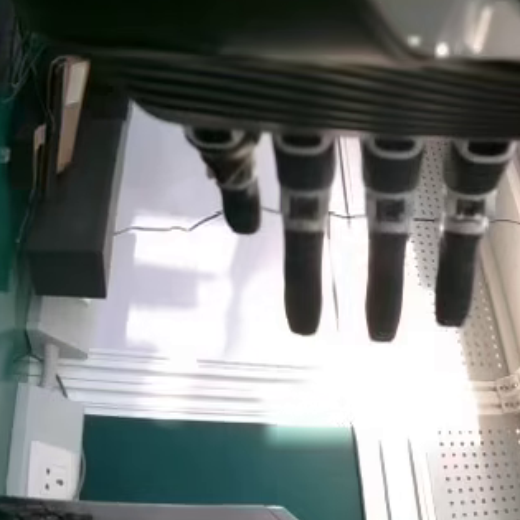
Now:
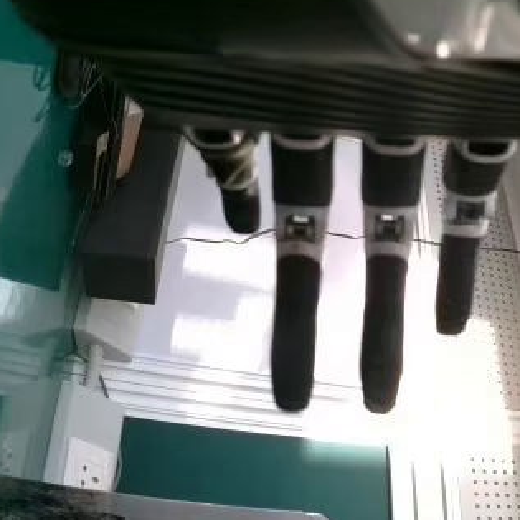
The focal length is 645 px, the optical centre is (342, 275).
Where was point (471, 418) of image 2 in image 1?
[434, 391]
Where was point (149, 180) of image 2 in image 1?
[91, 172]
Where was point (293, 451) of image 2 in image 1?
[258, 437]
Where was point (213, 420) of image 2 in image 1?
[176, 411]
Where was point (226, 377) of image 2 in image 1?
[186, 367]
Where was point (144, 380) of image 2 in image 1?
[102, 376]
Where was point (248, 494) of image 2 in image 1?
[215, 483]
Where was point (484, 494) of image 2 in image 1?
[453, 467]
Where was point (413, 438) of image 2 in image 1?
[377, 415]
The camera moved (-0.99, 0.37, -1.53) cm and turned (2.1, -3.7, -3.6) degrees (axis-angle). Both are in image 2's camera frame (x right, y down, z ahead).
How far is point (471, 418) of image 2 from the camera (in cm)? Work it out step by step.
In image 1: (434, 391)
Lens distortion: small
Corrected for the turn = (434, 391) rotated by (-2.1, 3.7, 3.6) degrees = (469, 424)
Parallax in y = 424 - 418 = 6 px, too small to triangulate
Depth ≈ 118.9 cm
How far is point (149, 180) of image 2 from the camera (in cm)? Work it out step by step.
In image 1: (91, 172)
Lens distortion: too large to triangulate
Depth ≈ 95.0 cm
